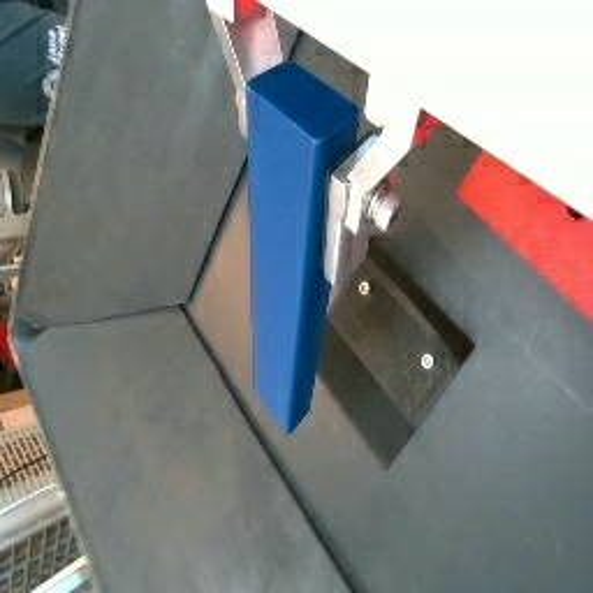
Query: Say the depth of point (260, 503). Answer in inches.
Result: Somewhere near 16.0 in.
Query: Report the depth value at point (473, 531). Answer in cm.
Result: Point (473, 531) sits about 31.0 cm away.
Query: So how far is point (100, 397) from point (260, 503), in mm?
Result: Best guess: 233 mm.
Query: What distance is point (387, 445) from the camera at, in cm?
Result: That's 32.1 cm.
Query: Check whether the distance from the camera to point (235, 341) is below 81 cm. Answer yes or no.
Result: Yes.
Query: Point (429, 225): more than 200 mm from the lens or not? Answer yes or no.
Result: Yes.
